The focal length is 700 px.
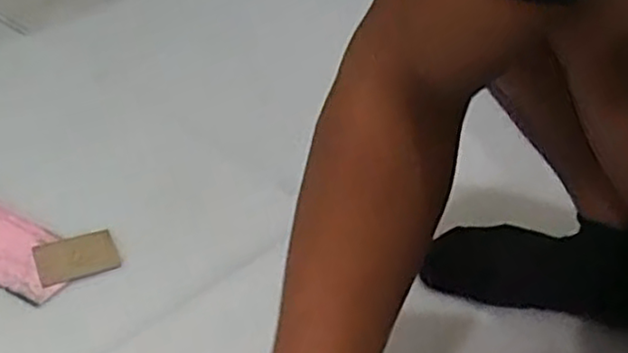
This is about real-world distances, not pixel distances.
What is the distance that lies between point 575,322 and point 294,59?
2.462ft

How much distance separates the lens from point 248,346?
57.4 cm

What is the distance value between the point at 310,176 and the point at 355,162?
32 mm

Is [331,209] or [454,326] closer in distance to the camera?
[331,209]

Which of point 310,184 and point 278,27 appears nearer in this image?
point 310,184

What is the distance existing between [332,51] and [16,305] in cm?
78.6

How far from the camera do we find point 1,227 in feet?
2.16

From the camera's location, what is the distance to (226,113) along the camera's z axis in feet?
3.89

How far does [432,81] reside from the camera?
366mm

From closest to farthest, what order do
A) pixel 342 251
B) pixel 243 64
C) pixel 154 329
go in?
pixel 342 251, pixel 154 329, pixel 243 64

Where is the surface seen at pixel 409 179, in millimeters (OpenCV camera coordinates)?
(53, 1, 387)

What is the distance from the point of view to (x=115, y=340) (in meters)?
0.57

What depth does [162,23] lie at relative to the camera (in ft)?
3.59

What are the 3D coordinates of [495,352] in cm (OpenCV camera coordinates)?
(15.1, 14.6, 57.8)

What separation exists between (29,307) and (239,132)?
2.139ft

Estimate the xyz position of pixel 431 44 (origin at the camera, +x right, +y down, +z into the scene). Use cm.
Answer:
(6.0, -6.7, 35.5)

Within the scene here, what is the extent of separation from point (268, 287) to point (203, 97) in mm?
598

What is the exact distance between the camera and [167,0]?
3.632 feet

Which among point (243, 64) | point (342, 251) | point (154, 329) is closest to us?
point (342, 251)

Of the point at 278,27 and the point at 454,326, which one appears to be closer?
the point at 454,326

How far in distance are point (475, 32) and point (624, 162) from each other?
0.569 ft

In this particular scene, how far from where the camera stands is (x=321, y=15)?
120.1cm

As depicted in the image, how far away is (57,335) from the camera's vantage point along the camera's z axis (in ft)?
1.87
